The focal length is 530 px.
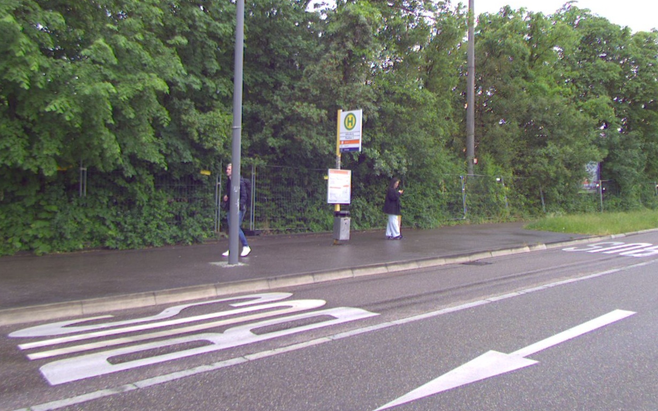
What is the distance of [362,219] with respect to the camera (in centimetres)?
1794

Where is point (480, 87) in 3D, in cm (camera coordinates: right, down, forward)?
(747, -563, 2654)

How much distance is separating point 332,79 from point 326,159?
94.5 inches

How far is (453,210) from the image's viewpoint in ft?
74.0

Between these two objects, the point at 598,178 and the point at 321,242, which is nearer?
the point at 321,242

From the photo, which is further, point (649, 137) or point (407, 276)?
point (649, 137)

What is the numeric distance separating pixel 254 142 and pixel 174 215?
305 cm

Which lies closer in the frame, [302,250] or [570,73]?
[302,250]

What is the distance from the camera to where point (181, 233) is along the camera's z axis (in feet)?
42.9

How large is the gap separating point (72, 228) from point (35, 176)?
132 centimetres

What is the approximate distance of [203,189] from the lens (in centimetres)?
1398

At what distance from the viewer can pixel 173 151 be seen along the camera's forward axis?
12509 mm

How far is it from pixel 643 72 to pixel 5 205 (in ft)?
123

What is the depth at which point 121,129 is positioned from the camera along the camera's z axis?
10.8 meters

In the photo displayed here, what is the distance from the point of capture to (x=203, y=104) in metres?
14.2

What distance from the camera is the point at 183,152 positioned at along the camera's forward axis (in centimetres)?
1260

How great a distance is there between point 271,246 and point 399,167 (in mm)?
6422

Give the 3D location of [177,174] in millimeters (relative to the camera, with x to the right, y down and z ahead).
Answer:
(-3803, -742, 13254)

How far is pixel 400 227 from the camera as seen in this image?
742 inches

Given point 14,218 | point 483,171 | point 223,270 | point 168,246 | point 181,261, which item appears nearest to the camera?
point 223,270

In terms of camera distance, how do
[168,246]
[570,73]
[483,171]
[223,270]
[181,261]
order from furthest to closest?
[570,73]
[483,171]
[168,246]
[181,261]
[223,270]

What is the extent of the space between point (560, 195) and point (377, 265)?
757 inches

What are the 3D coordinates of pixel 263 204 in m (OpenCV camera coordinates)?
(-1.95, -0.03, 15.65)
